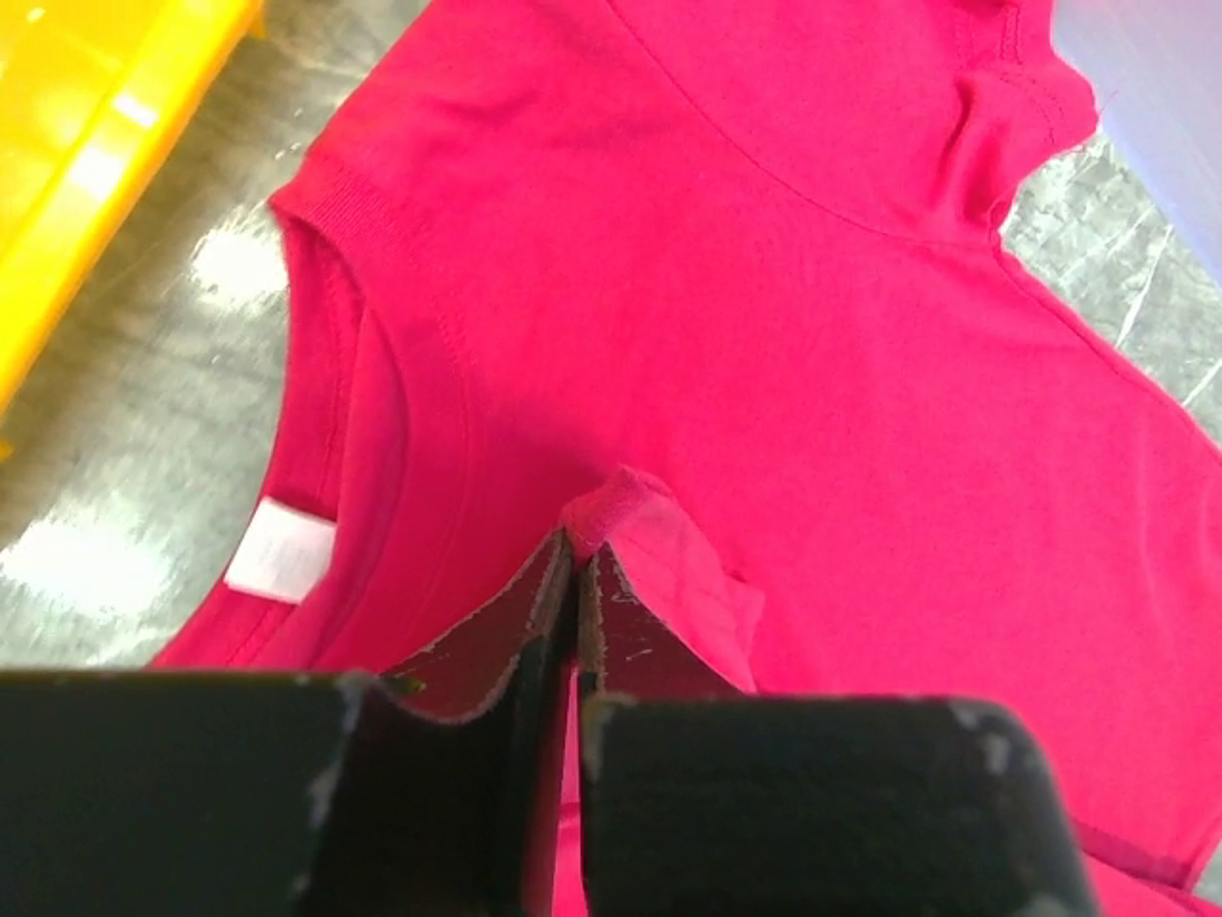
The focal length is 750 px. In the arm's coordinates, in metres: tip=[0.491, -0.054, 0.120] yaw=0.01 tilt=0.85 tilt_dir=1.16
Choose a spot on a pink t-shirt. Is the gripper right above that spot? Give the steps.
Pink t-shirt: pixel (680, 243)
Where the gripper would land: (461, 481)
Error right in the picture ≈ 0.075 m
Error up in the picture ≈ 0.078 m
Picture right, in the arm's axes = (cos(yaw), sin(yaw)) = (cos(0.01), sin(0.01)) = (1.000, 0.010)
Picture up, in the arm's axes = (-sin(yaw), cos(yaw)) = (-0.010, 1.000)
Move = error right × picture right + error up × picture up = 0.075 × (1.000, 0.010) + 0.078 × (-0.010, 1.000) = (0.074, 0.079) m
Goal = tip + move = (0.491, -0.054) + (0.074, 0.079) = (0.565, 0.025) m
Length of the move = √(0.074² + 0.079²) = 0.108 m
Lined up (within 0.02 m)? 0.108 ≥ 0.02, so no
